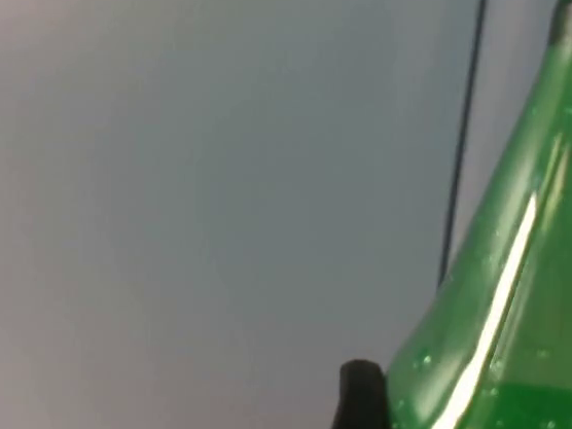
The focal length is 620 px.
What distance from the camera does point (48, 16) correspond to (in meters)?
0.333

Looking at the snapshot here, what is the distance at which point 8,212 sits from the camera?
364mm

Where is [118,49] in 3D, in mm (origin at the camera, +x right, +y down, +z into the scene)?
(-82, -81, 314)

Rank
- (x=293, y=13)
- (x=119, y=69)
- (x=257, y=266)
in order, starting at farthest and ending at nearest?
(x=119, y=69), (x=257, y=266), (x=293, y=13)

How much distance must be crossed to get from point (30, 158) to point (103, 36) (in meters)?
0.083

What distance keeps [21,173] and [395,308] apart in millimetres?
223

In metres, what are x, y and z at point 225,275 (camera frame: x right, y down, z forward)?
(-0.029, 0.029, 0.301)

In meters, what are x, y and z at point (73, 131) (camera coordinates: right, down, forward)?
(-0.111, -0.044, 0.334)

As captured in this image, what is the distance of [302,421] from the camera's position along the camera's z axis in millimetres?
291

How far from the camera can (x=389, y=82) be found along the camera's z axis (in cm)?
25.9

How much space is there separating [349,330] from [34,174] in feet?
0.647

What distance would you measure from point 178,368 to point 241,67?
0.506 ft

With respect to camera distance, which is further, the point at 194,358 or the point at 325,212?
the point at 194,358

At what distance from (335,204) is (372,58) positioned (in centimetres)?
6.2

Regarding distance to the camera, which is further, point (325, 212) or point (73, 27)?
point (73, 27)

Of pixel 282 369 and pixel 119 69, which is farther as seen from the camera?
pixel 119 69

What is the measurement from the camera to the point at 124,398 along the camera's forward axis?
1.119 ft

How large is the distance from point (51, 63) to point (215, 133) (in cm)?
10.8

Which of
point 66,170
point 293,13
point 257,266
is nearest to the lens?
point 293,13

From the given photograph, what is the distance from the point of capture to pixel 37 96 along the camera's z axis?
343 mm

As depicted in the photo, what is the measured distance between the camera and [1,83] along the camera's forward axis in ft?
1.161

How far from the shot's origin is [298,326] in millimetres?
286

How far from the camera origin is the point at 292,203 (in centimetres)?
27.9
